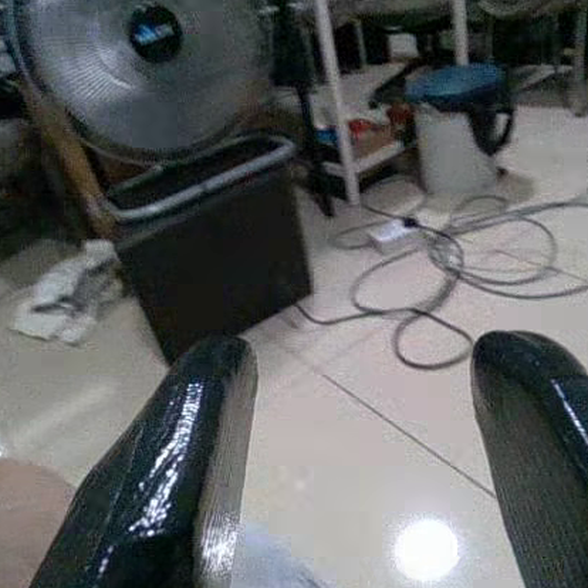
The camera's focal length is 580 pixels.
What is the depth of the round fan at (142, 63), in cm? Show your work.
Physical size ≈ 43.3 cm
Opposite edges: (20, 63), (270, 63)
Size in the image = 270 - 20 = 250 px
Depth = focal length · physical size / size in the image = 580 · 43.3 / 250 = 100.5 cm
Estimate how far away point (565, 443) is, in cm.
6.8
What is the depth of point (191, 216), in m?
1.044
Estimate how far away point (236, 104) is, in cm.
111.1
